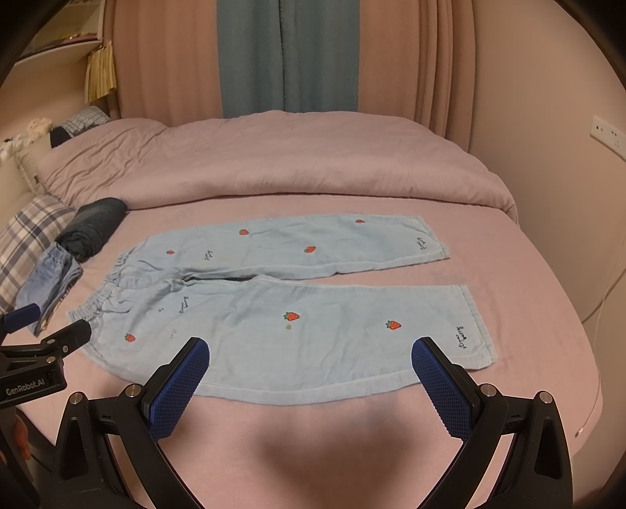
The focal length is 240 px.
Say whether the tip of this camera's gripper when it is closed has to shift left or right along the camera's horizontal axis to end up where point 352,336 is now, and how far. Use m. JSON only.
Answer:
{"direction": "right", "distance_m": 0.052}

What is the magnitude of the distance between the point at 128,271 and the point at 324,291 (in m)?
0.385

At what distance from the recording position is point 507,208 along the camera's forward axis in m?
0.542

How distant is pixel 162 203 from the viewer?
59.5 cm

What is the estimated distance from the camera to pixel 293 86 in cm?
100.0

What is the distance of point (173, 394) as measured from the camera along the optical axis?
7.1 cm

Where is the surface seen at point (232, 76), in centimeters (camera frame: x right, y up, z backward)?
(-42.5, 104.2, -96.0)

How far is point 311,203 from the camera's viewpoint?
55.6 centimetres

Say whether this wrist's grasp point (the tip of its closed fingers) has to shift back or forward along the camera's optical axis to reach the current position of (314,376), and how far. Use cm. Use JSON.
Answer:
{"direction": "forward", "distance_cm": 13.5}

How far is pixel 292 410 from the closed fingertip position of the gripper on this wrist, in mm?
163

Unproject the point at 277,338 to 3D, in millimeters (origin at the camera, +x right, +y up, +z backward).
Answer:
(-44, -93, -304)

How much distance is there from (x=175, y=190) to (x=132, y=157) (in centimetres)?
55.4

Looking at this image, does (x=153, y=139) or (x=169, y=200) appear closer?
(x=169, y=200)

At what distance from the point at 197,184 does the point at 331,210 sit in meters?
0.365

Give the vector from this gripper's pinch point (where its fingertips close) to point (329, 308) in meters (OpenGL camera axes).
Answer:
(0.025, -0.021, -0.208)

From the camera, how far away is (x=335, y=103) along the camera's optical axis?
1091 millimetres

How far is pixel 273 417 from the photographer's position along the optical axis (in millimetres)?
228

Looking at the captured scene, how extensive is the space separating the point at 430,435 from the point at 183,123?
1.676m

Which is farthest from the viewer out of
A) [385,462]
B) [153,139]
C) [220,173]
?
[153,139]

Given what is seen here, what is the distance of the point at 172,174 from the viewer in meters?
0.581

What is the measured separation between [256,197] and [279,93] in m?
0.863

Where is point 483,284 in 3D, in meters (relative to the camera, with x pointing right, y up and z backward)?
(0.308, -0.029, -0.351)

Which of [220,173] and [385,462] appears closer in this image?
[385,462]

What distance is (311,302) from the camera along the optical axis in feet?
1.133

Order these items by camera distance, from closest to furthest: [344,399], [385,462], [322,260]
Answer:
[385,462] < [344,399] < [322,260]

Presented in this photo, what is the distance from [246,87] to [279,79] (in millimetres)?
189
